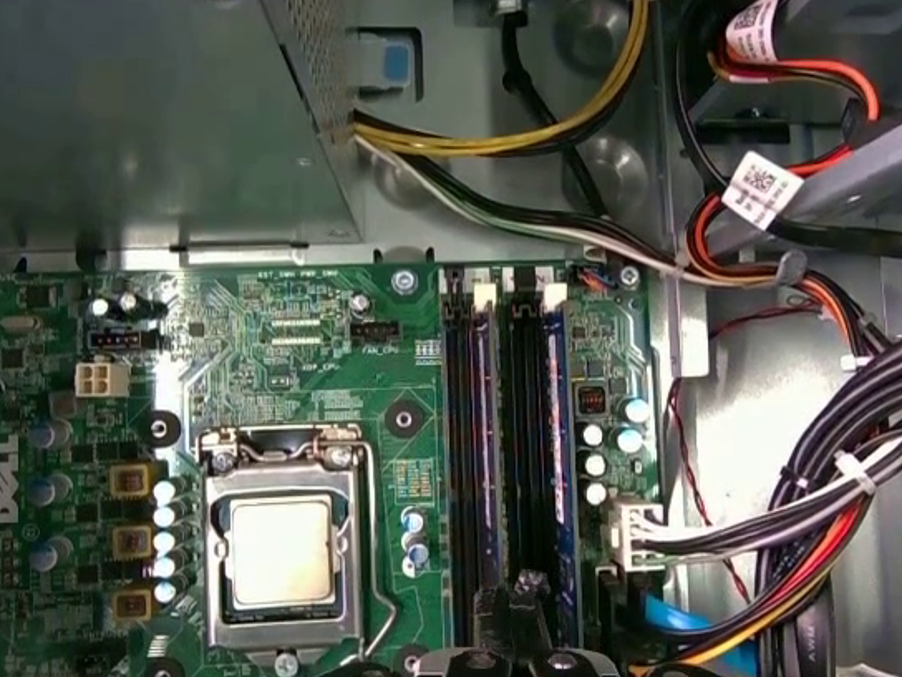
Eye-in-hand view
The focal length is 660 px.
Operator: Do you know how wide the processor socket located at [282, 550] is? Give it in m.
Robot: 0.030 m.
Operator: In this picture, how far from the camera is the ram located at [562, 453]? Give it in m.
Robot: 0.190 m.
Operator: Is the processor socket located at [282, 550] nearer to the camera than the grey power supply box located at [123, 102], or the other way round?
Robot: The grey power supply box.
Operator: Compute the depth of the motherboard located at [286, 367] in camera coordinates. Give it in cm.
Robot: 20.6 cm.
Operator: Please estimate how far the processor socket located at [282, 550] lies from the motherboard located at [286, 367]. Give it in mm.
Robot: 55 mm.
